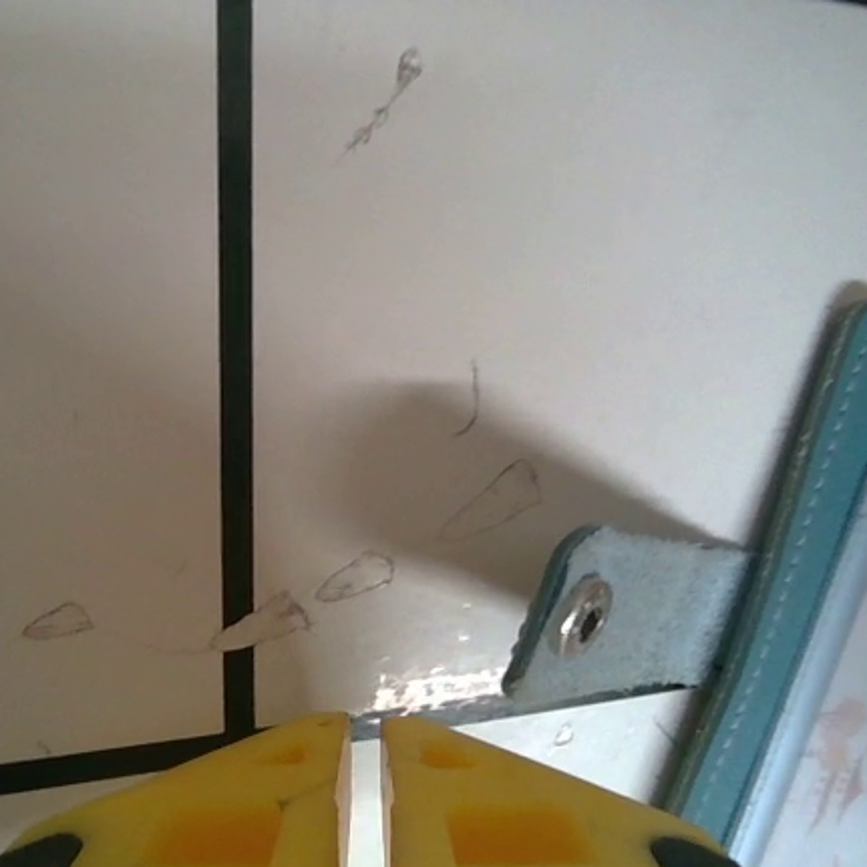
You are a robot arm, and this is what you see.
Q: relative position of the snap strap wrt fingertips in gripper coords
I need it in cm.
A: 3.8 centimeters to the right, 0.3 centimeters up, 2.4 centimeters forward
